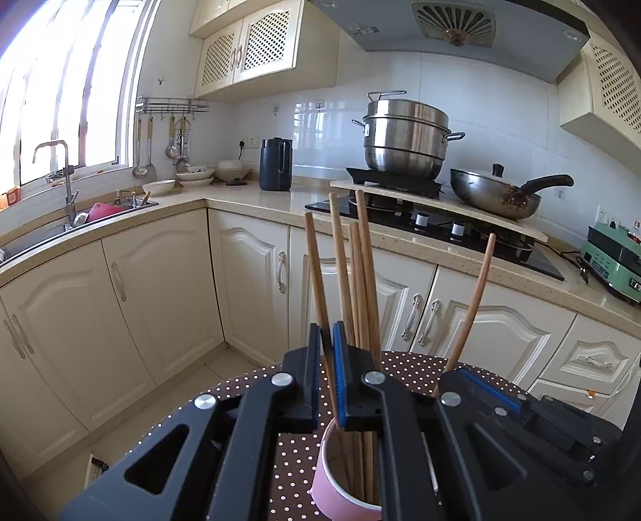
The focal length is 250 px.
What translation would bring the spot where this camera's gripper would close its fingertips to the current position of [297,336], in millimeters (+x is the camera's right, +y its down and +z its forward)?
(-89, 205, 720)

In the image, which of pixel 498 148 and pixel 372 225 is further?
pixel 498 148

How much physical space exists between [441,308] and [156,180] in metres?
1.436

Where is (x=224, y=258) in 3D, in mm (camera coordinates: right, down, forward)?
(-385, -40, 916)

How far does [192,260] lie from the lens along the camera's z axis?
86.9 centimetres

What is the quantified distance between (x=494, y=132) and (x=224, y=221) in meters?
1.152

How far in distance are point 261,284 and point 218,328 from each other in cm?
43.9

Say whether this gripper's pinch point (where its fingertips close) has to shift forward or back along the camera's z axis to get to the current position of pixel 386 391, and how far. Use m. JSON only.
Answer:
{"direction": "back", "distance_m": 0.057}

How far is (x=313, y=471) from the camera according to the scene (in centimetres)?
17.5

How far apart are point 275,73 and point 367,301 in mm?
1110

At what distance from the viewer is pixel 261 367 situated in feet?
3.492

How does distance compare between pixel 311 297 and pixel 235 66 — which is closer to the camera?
pixel 311 297

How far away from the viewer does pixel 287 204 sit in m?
0.768

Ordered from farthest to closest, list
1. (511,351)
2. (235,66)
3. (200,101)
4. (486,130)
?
(200,101) → (235,66) → (486,130) → (511,351)

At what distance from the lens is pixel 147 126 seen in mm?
898

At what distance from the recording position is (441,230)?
0.606 metres

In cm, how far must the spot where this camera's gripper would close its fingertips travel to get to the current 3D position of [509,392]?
33.0

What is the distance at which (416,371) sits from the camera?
0.302 m

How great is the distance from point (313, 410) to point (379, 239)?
0.521 metres

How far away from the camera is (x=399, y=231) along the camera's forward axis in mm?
592

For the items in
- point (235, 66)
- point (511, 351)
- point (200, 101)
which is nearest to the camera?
point (511, 351)

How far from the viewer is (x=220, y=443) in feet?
0.190

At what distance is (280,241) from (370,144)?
16.35 inches

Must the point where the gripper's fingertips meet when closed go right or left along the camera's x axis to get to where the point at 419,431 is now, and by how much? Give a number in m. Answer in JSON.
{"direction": "right", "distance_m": 0.027}

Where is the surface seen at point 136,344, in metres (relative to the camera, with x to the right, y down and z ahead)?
(-0.700, 0.286, 0.695)

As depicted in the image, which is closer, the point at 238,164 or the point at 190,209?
the point at 190,209

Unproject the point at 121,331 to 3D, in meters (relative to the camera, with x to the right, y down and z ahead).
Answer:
(-0.710, 0.221, 0.631)
